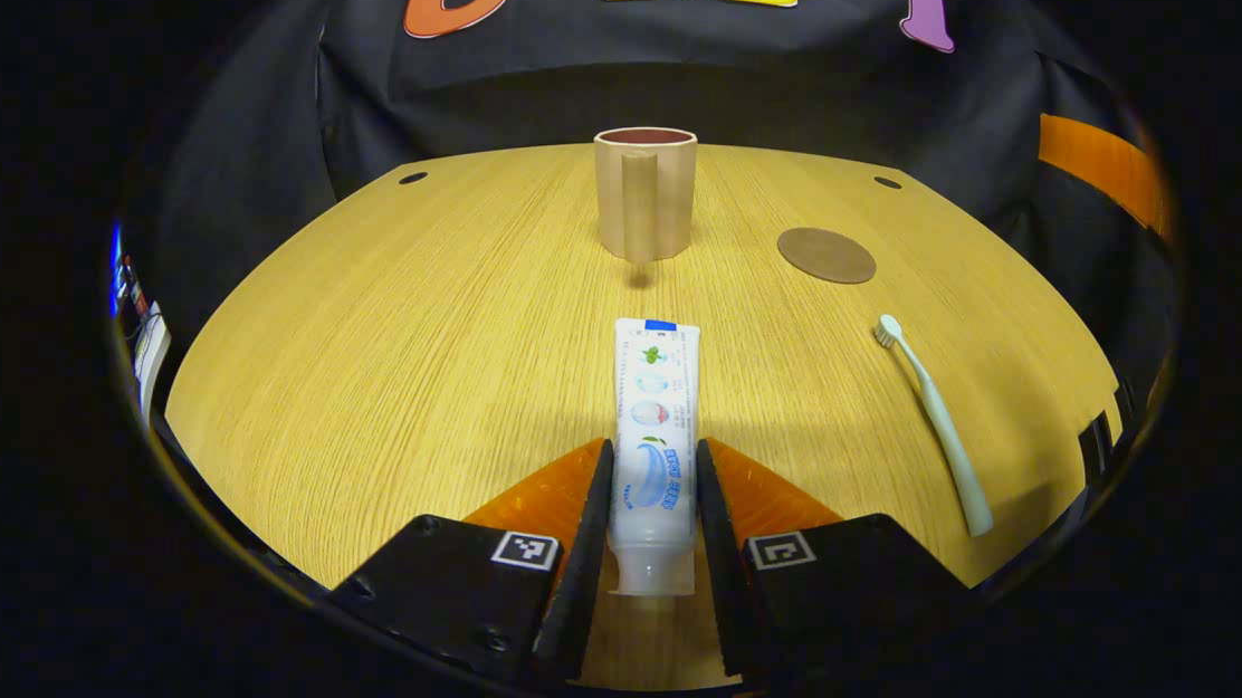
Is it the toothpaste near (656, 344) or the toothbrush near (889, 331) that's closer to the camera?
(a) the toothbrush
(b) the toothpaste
(b)
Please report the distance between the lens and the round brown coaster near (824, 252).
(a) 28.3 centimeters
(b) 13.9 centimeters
(a)
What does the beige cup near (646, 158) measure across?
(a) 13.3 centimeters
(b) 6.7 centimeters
(b)
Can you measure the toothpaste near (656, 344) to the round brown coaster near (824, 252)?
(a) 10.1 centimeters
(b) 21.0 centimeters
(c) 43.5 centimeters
(b)
